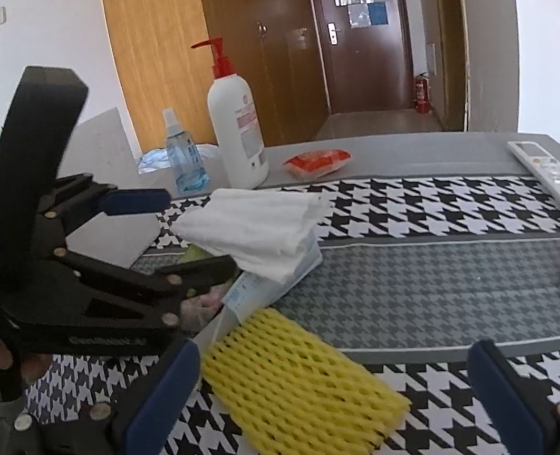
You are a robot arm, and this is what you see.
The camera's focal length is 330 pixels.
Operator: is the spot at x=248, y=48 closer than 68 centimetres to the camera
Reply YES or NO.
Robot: NO
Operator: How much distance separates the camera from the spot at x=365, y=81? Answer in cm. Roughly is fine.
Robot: 343 centimetres
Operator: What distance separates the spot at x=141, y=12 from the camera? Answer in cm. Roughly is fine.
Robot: 124 centimetres
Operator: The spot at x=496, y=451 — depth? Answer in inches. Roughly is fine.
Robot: 4 inches
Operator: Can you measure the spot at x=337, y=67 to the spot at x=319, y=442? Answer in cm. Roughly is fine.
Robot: 391 centimetres
